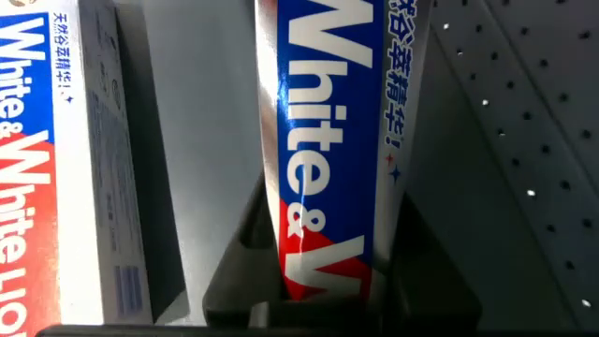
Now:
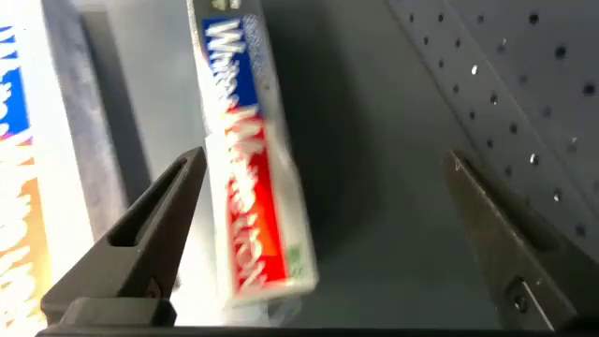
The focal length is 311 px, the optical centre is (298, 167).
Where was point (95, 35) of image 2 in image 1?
[127, 30]
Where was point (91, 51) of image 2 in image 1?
[120, 49]
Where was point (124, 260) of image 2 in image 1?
on the gripper
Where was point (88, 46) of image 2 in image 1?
[118, 42]
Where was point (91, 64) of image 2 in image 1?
[119, 62]
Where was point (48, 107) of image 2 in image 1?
[69, 108]
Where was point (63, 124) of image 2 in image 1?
[83, 129]
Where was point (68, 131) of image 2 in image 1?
[88, 138]
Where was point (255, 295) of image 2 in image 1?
out of view
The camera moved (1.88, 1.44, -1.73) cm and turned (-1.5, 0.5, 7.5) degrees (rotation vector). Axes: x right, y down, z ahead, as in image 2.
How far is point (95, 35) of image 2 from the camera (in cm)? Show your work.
In image 1: (127, 30)
Lens distortion: small
Without the rotation = (127, 30) rotated by (1.5, -0.5, -7.5) degrees = (104, 44)
Shift in x = 104 - 95 = 9 px, too small to triangulate
Depth by eye ≈ 25.7 cm
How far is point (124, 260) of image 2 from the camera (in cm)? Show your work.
In image 1: it moves with the camera, so can't triangulate
Depth by eye ≈ 7.5 cm
